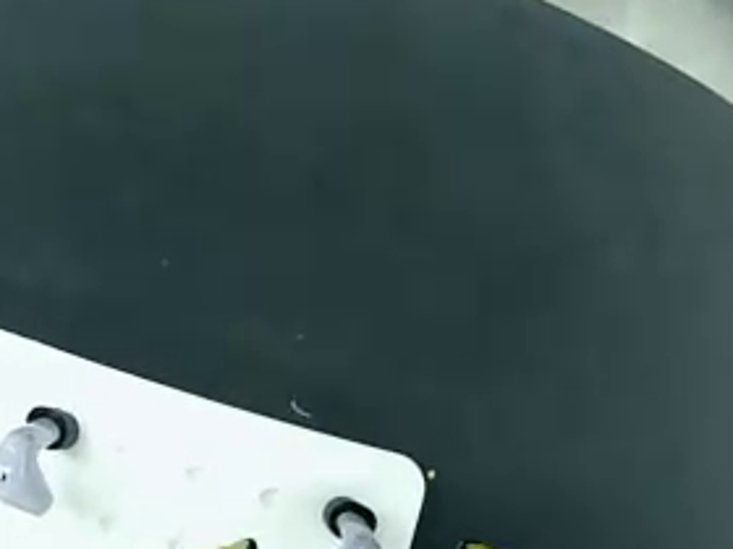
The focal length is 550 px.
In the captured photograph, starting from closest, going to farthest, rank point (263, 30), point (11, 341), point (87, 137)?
point (11, 341) < point (87, 137) < point (263, 30)

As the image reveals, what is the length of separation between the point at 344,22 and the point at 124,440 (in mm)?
159

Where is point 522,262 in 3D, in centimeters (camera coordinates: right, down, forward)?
(5.1, -0.4, 17.6)

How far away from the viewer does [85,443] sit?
127 millimetres

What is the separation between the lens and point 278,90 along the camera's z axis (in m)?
0.176

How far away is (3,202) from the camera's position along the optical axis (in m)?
0.147

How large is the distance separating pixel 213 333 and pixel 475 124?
0.372ft

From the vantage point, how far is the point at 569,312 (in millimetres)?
175

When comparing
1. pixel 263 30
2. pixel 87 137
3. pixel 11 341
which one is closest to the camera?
pixel 11 341

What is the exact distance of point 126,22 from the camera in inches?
6.82

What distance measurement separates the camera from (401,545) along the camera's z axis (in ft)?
0.449

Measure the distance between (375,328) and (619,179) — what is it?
115 mm

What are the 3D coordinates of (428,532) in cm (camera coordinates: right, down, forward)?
(1.8, 7.4, 14.6)

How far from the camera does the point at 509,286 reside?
0.173 m

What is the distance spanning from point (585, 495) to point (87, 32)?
0.235 meters

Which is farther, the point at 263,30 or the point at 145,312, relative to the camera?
the point at 263,30

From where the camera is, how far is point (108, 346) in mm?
142

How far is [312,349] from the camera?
0.154 metres

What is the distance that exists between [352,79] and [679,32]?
68.39 inches

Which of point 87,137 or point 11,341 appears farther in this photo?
point 87,137

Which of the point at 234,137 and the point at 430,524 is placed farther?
the point at 234,137

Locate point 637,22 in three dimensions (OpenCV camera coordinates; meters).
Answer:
(0.793, -0.772, 1.379)

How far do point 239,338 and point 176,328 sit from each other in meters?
0.018
